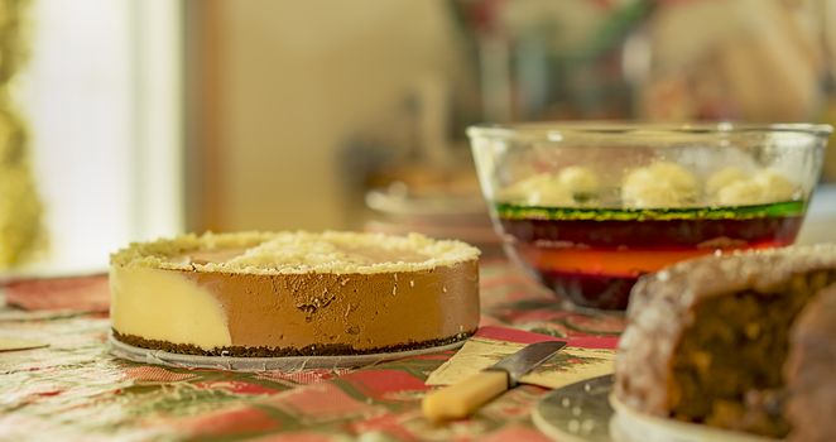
From where the camera sits, does the layered jelly dessert near (640, 222) lie nearer than the dessert on plate near (294, 294)? Answer in JSON.
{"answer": false}
From where the camera sits, does the spot at pixel (677, 178) lie nearer than the white ceramic plate near (262, 363)? Answer in JSON.
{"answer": false}
From where the camera sits, does the spot at pixel (666, 139) lie nearer than the spot at pixel (777, 310)? Answer in JSON.
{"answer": false}
I want to know how far the layered jelly dessert near (640, 222) is from the white ceramic plate near (262, 363). Report lengths in millimeters. Answer in JSON.
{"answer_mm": 336}
What depth does the camera see the knife at in millimeters? Answer in JSON.
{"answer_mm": 1062}
How far does the camera sit from the spot at pixel (403, 342) in millimeters? Answer in JSON.
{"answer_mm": 1199}
So how far is the dessert on plate near (294, 294) from the knife near (486, 383) in millimeters? Answer in JSON.
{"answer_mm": 165}
What's the straight distance from the spot at pixel (777, 310) over to the spot at pixel (403, 342) in millimeters? Answer in JSON.
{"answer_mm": 288}
